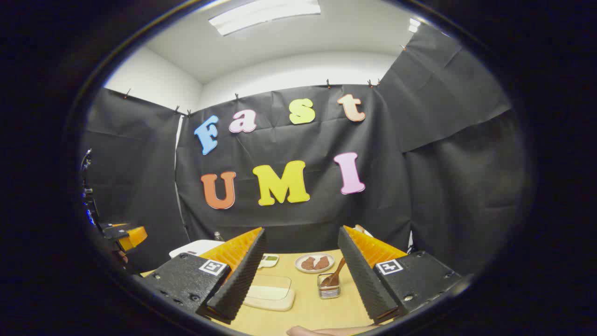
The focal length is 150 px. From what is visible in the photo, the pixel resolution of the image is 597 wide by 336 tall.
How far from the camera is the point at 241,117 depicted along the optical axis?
1.081 meters

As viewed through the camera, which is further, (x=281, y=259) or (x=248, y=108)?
(x=248, y=108)

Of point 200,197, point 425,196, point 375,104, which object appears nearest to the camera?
point 425,196

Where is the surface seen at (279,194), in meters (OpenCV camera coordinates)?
(-0.146, 0.184, 0.997)

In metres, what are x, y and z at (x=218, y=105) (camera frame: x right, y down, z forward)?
(-0.771, -0.692, 1.107)

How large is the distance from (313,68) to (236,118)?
1.397m

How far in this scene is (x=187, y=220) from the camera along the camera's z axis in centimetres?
87.9

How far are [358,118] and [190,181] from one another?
58.15 inches

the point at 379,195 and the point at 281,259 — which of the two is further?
the point at 379,195

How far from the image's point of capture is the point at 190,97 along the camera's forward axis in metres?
1.496

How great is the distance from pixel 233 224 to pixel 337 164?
90.4 centimetres

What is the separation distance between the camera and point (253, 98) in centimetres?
111.8

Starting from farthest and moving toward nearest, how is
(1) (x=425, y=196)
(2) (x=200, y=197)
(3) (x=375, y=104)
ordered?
1. (3) (x=375, y=104)
2. (2) (x=200, y=197)
3. (1) (x=425, y=196)

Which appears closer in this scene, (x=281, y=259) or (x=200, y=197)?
(x=281, y=259)

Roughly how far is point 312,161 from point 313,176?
0.117 meters

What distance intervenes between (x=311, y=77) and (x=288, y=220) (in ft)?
6.023

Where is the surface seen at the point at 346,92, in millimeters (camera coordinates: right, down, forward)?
(412, -807, 1124)

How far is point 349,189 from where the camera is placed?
0.975 metres

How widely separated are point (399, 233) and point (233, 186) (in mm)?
1330

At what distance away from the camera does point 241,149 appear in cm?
103.6

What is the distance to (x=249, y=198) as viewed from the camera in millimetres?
987

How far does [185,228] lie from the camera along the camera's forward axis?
2.774 ft

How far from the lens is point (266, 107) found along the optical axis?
1100 millimetres
